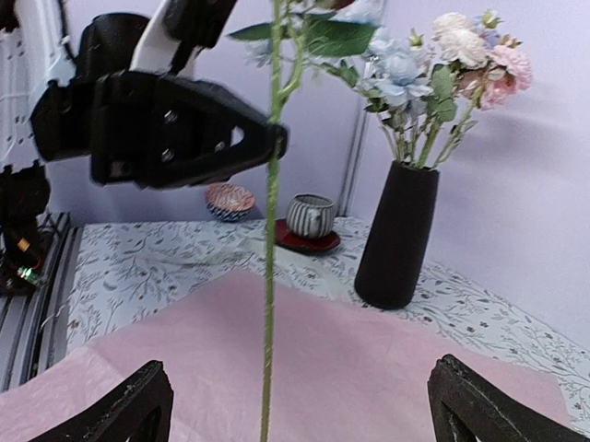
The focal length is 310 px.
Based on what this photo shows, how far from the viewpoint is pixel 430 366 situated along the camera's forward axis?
12.99 inches

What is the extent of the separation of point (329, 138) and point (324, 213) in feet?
1.00

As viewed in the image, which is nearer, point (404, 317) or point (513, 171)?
point (404, 317)

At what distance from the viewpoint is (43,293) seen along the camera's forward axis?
31.2 cm

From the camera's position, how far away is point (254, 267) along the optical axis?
0.51m

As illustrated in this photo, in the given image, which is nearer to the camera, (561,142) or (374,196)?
(561,142)

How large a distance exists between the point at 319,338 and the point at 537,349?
1.191ft

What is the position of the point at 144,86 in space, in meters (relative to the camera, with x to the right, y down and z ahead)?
(-0.083, -0.073, 0.147)

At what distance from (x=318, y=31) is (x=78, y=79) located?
21.5 cm

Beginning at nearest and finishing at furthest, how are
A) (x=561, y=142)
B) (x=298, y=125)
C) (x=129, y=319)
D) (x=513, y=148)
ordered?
(x=129, y=319) < (x=561, y=142) < (x=513, y=148) < (x=298, y=125)

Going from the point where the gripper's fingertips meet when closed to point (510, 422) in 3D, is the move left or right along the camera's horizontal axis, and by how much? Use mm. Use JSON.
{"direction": "right", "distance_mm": 49}

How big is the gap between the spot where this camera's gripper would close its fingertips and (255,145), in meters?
0.10

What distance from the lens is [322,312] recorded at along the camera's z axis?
1.368ft

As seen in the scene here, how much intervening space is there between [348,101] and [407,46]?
1.613ft

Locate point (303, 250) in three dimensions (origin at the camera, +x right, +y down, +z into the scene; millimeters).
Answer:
(14, 58, 593)

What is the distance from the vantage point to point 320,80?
2.472 feet

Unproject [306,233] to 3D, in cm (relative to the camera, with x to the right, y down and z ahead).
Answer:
(2.0, 2.7, 61.5)

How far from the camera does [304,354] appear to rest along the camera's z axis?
329 millimetres

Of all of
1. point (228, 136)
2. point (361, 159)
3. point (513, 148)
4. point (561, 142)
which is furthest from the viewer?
point (361, 159)

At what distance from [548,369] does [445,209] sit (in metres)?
0.41

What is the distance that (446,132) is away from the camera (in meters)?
0.63

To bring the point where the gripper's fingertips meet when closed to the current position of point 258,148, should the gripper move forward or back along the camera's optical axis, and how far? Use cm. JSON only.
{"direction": "forward", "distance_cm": 4.7}

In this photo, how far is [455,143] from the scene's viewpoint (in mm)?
415

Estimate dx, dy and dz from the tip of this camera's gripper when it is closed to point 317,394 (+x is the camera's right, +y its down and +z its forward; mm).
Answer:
(19, 120, 182)

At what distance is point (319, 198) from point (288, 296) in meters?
0.30

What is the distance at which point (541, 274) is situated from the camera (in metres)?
0.46

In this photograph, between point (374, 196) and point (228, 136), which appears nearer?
point (228, 136)
